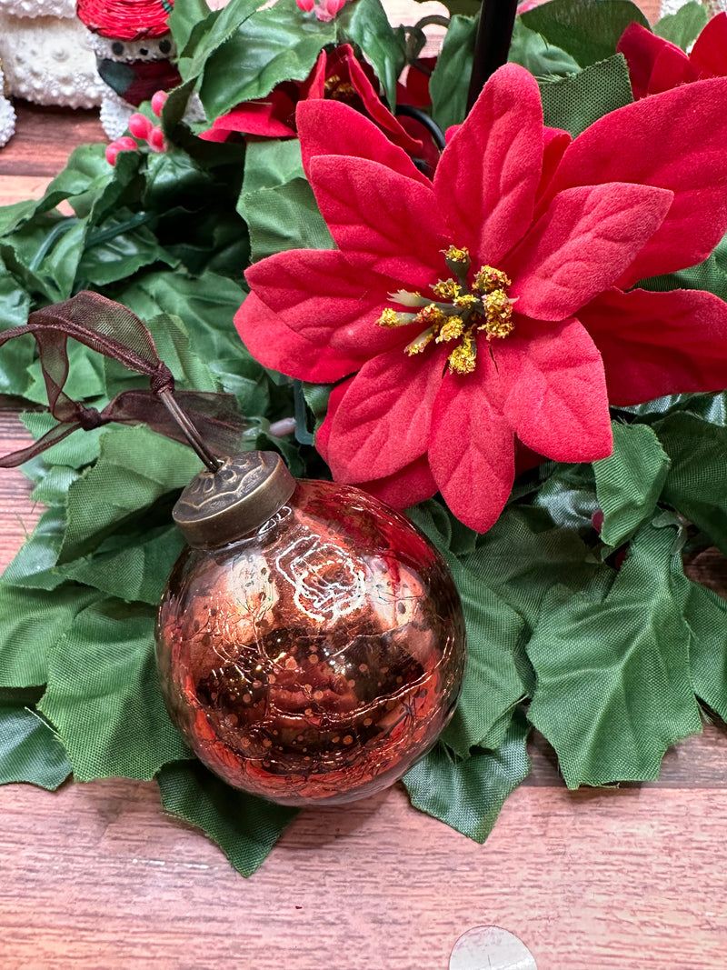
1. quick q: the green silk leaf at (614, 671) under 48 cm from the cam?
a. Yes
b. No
a. Yes
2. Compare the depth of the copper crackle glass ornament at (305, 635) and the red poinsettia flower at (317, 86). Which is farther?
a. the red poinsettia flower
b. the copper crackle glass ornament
a. the red poinsettia flower
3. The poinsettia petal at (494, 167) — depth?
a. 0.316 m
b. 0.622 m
a. 0.316 m
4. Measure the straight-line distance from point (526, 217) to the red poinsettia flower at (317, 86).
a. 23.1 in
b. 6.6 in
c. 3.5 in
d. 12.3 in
c. 3.5 in
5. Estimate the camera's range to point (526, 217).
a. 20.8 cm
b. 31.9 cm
b. 31.9 cm
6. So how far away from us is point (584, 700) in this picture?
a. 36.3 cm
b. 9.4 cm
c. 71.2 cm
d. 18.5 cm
a. 36.3 cm
